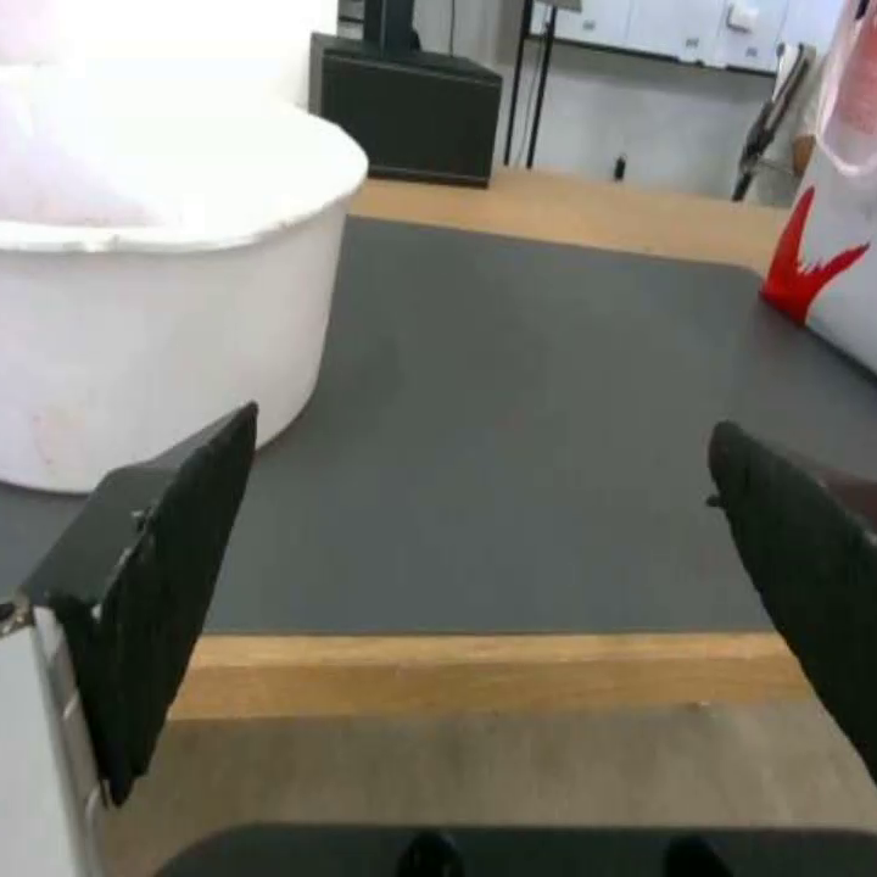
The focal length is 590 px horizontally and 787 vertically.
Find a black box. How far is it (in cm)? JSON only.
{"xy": [422, 111], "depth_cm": 64.5}
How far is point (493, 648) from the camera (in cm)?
23.0
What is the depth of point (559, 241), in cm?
59.4
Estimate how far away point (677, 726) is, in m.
1.171
